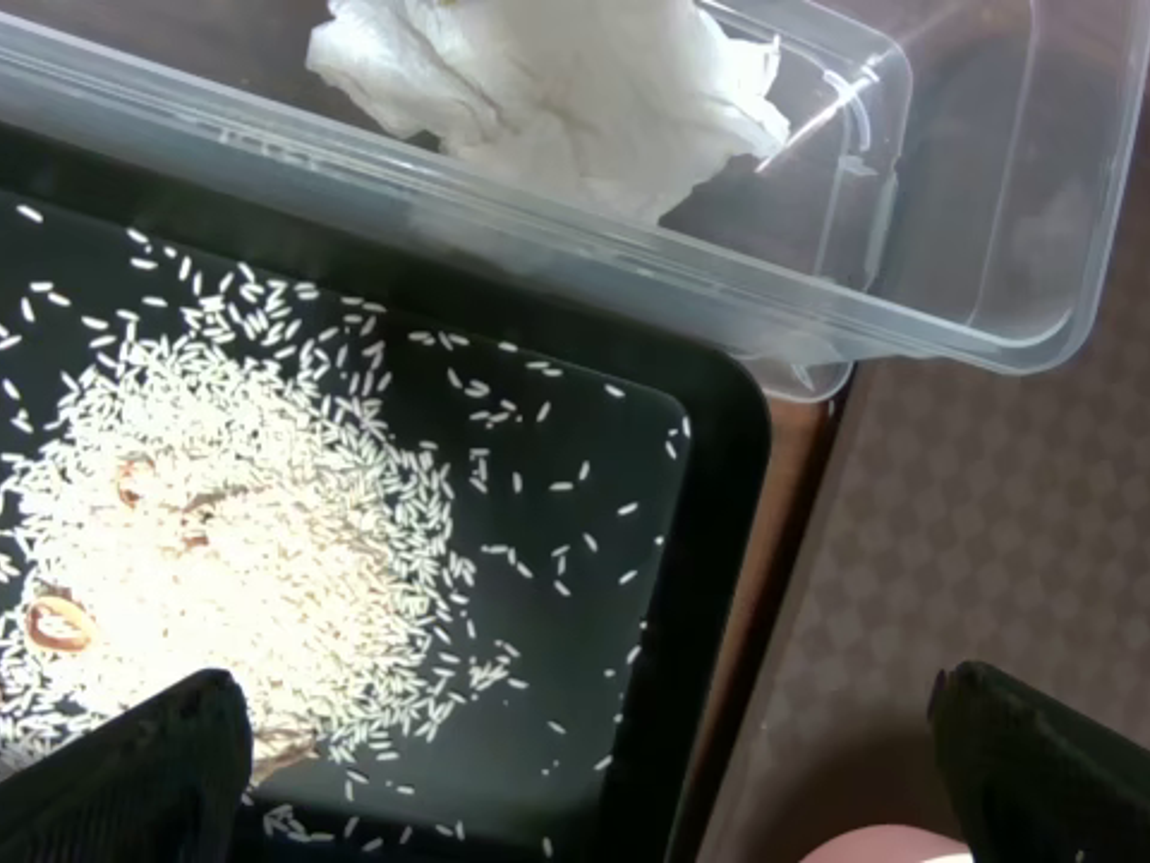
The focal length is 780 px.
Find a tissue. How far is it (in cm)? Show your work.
Location: (592, 97)
Endpoints: (367, 111), (777, 111)
Size in the image = 777 - 367 = 410 px
True size ≈ 12.8 cm
Depth = focal length * true size / size in the image = 780 * 12.8 / 410 = 24.4 cm
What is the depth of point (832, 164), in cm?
28.3
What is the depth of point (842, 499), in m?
0.28
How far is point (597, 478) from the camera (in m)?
0.26
